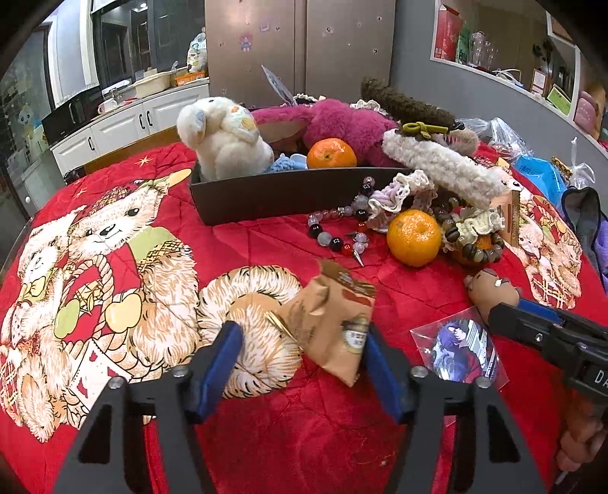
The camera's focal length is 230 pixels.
the tangerine @ column 331, row 153 camera distance = 15.9 centimetres
camera range to the spot at pixel column 435, row 309 = 12.9 centimetres
depth at the brown triangular snack packet @ column 331, row 319 = 10.0 centimetres
range to the toy @ column 490, row 289 = 11.4 centimetres
the dark tray @ column 274, row 190 z distance from camera = 16.3 centimetres
dist the brown triangular snack packet @ column 331, row 319 to the dark tray @ column 274, row 190 = 10.4 centimetres
the spot at pixel column 447, row 100 depth from viewpoint = 67.2 centimetres
